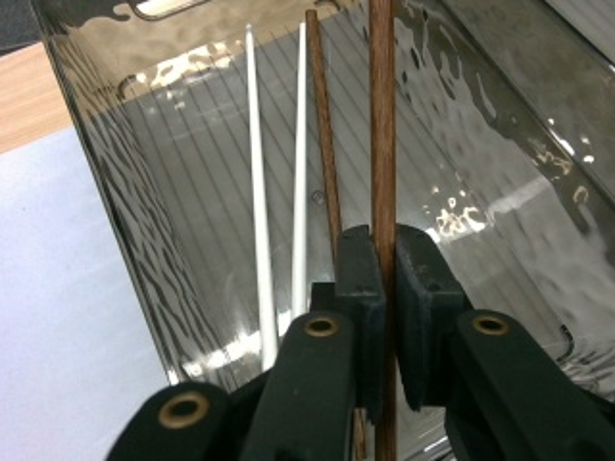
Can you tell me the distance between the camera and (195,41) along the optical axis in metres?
0.259

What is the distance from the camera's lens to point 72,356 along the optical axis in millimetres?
205

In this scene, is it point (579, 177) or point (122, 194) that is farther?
point (122, 194)

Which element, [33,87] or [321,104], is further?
[33,87]

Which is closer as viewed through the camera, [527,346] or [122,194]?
[527,346]

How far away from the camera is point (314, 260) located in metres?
0.209

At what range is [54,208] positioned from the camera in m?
0.234

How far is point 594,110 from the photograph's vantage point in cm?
16.6

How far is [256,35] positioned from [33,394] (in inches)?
8.92

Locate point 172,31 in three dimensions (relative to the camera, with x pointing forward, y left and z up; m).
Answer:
(0.249, 0.078, 0.116)

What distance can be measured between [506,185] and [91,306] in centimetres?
20.7

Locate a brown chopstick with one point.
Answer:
[381,116]

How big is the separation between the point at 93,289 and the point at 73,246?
0.087 ft

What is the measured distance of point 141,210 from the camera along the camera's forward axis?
18.0 centimetres

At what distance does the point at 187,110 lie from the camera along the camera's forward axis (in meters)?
0.247

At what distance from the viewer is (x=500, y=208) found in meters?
0.196

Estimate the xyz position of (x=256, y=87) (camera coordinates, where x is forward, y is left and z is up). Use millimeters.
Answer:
(247, 29, 84)

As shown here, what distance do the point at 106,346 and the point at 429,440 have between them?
0.154 metres
